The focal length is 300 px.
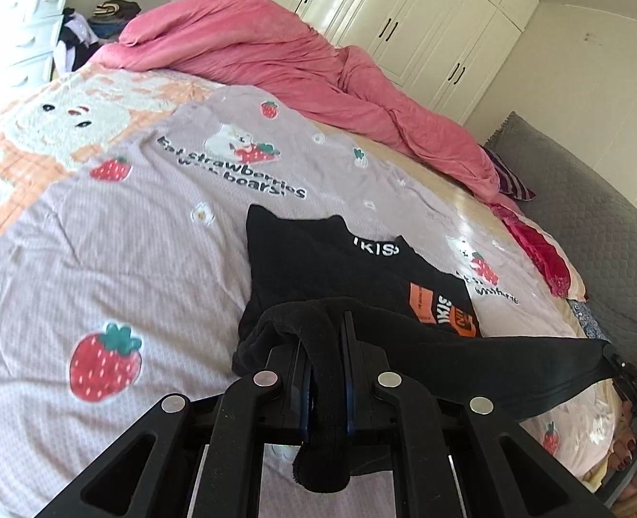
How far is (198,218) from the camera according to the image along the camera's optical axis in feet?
1.08

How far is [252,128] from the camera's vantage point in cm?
59.3

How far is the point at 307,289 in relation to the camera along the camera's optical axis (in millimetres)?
321

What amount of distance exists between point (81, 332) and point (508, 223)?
4.981 feet

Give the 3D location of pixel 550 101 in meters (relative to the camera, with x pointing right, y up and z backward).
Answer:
(1.843, 1.241, -1.561)

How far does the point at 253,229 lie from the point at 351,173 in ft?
1.23

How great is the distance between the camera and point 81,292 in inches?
7.81

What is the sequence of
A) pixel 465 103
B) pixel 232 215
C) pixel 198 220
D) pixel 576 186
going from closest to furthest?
pixel 198 220, pixel 232 215, pixel 576 186, pixel 465 103

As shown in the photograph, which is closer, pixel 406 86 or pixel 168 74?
pixel 168 74

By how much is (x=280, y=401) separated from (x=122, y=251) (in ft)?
0.87

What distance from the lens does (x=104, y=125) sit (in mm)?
379

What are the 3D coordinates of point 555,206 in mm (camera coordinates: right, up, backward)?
(1378, 296, -1302)

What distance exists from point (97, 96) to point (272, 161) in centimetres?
43.9

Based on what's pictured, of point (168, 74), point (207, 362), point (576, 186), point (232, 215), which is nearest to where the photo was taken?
point (207, 362)

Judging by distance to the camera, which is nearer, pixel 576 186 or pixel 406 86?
pixel 576 186

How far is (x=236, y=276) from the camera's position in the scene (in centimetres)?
30.8

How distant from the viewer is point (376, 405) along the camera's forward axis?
0.07m

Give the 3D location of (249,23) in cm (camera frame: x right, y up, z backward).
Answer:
(-21.5, 71.0, -67.2)

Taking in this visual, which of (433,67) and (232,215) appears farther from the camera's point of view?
(433,67)

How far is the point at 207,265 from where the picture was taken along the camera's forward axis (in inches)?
11.59

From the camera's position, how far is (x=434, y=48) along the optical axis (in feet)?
6.79

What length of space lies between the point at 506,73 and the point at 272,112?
279.8 centimetres

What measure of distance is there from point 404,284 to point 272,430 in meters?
0.39
